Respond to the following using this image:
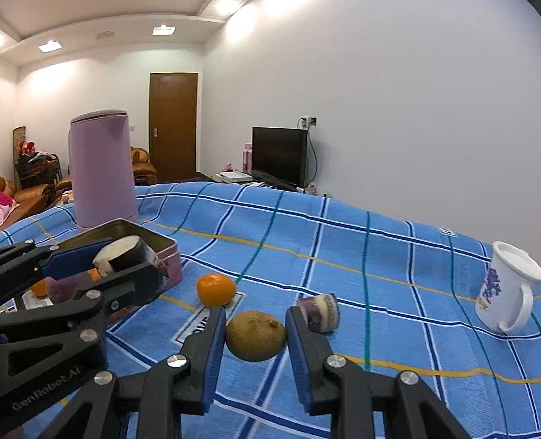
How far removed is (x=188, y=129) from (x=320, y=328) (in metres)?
4.61

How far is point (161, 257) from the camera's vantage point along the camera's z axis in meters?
0.24

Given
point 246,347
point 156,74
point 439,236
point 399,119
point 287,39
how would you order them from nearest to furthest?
point 246,347, point 439,236, point 399,119, point 287,39, point 156,74

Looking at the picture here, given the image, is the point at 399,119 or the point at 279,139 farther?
the point at 279,139

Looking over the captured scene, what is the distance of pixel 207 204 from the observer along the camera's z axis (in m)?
0.44

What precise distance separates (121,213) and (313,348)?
1.468 feet

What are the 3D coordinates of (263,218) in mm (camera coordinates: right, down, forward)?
(-12, -2, 411)

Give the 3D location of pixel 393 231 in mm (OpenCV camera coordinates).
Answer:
(195, 15, 357)

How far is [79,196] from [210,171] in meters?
3.68

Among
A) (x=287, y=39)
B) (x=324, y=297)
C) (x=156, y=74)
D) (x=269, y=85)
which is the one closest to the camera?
(x=324, y=297)

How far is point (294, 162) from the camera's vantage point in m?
1.87

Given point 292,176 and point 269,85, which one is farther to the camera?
point 269,85

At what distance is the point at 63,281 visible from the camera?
15.2 centimetres

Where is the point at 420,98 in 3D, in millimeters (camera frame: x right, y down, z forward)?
(831, -699, 1067)

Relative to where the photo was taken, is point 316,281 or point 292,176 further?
point 292,176

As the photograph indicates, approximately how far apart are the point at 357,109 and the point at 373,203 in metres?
0.63

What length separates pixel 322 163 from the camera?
1.80 m

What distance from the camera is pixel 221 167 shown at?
348.9 cm

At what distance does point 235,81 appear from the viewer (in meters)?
2.82

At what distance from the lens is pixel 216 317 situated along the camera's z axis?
10.3cm

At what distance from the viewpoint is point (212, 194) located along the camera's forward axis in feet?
1.50

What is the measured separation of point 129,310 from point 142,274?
5.10 inches

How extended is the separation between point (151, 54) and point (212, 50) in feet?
3.67
